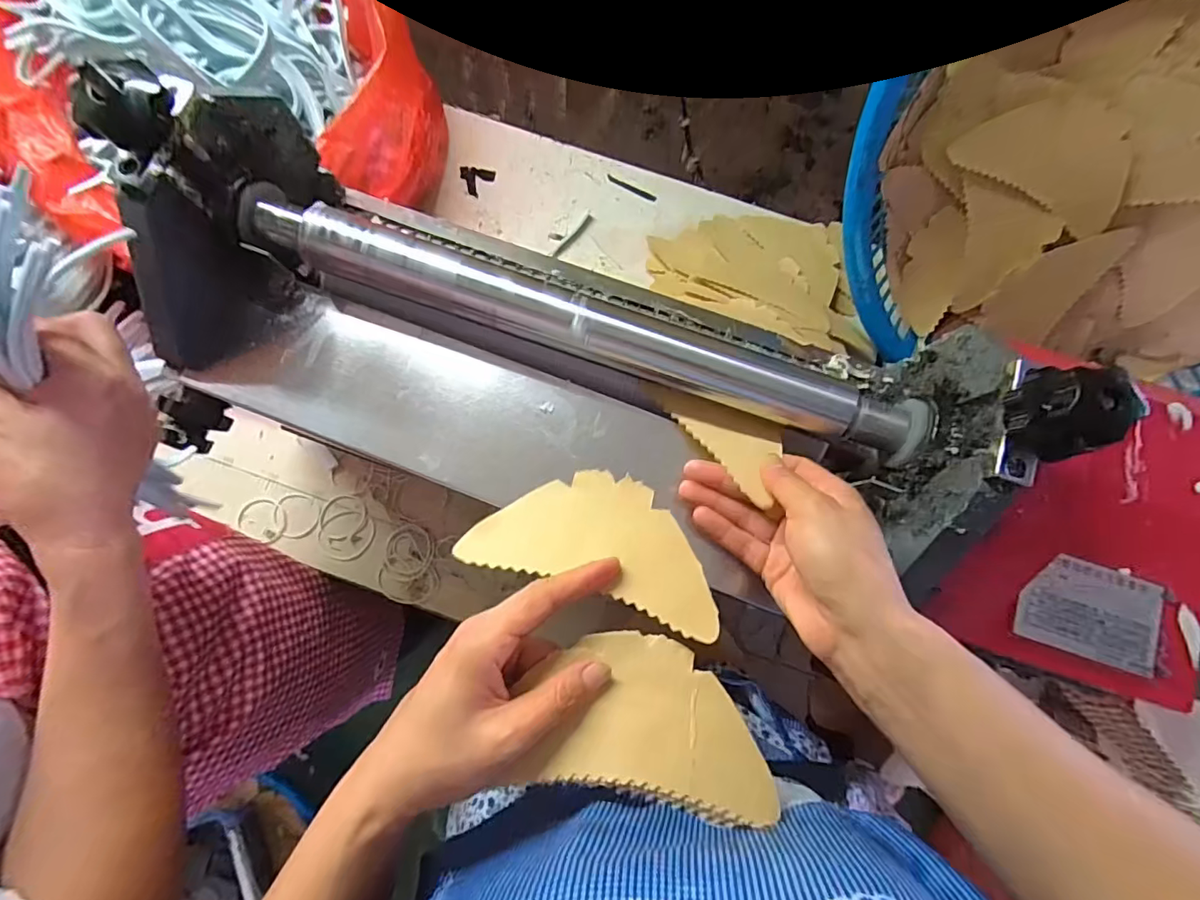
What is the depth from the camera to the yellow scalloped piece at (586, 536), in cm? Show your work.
Opposite edges: (456, 541), (720, 630)
Actual size across the line of sight: about 16.4 cm
Size in pixels = sqrt((720 - 456)^2 + (630 - 541)^2) = 279 px
Focal length: about 530 px
Depth = focal length * actual size / size in pixels = 530 * 16.4 / 279 = 31.2 cm
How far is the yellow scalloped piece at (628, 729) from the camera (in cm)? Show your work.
Opposite edges: (517, 766), (781, 816)
Actual size across the line of sight: about 14.3 cm
Size in pixels = sqrt((781 - 517)^2 + (816 - 766)^2) = 269 px
Depth = focal length * actual size / size in pixels = 530 * 14.3 / 269 = 28.2 cm
